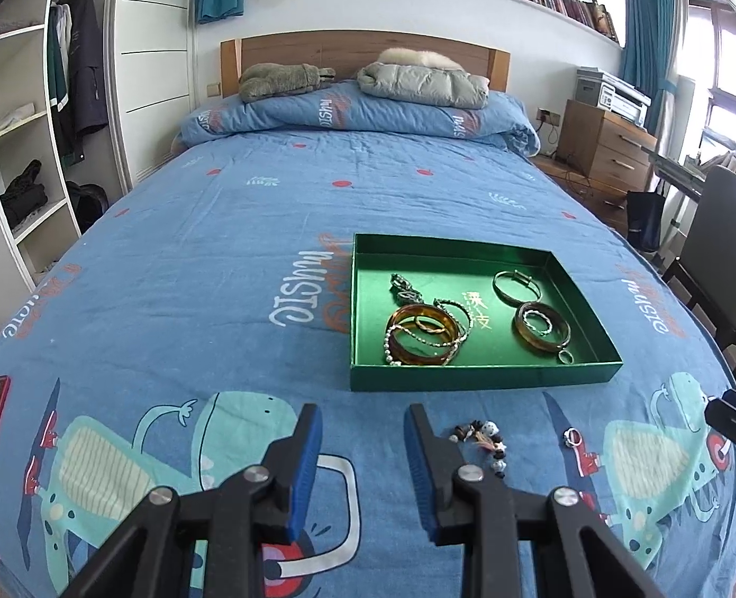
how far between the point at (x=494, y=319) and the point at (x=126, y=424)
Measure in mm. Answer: roughly 406 mm
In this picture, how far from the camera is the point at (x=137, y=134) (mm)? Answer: Roughly 1056 mm.
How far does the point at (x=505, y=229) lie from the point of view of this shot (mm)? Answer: 565 mm, roughly.
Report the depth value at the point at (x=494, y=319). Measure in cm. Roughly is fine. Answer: 35 cm.
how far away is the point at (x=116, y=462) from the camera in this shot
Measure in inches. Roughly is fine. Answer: It's roughly 8 in from the lens.
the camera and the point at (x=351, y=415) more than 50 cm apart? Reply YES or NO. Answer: NO
